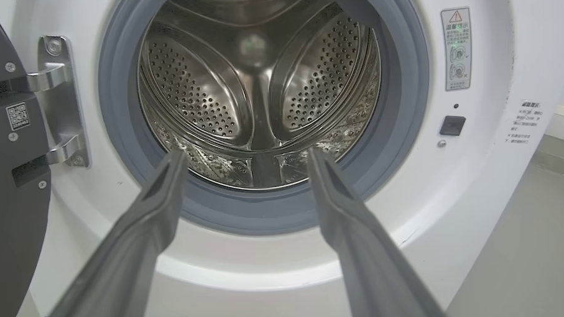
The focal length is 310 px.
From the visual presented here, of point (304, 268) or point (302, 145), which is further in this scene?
point (302, 145)

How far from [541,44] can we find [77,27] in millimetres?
439

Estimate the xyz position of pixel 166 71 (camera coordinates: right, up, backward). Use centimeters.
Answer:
(-26.5, 20.0, -67.6)

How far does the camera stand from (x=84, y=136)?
31.4 centimetres

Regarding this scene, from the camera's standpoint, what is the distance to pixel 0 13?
233 millimetres

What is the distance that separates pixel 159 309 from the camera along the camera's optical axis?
0.439m

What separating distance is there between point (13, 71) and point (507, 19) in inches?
16.99

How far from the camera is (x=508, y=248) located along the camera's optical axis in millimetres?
920

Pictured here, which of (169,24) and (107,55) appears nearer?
(107,55)

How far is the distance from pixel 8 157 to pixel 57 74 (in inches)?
3.45

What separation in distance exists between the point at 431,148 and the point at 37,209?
16.60 inches

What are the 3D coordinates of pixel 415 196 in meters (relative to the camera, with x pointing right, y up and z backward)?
(0.165, -0.047, -0.401)

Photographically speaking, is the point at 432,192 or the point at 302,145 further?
the point at 302,145

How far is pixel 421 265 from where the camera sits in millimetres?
436

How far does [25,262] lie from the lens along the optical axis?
0.909ft

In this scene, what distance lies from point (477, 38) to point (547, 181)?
130.1 cm

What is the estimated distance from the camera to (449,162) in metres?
0.377

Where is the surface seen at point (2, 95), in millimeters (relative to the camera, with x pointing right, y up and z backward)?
(-229, 51, -225)

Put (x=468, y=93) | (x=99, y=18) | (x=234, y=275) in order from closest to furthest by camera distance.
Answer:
(x=99, y=18) → (x=468, y=93) → (x=234, y=275)

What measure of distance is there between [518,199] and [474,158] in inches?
38.80

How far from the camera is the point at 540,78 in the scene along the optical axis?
31.5cm

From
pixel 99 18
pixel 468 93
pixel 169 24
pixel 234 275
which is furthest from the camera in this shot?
pixel 169 24

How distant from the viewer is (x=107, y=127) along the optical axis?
31.6 cm
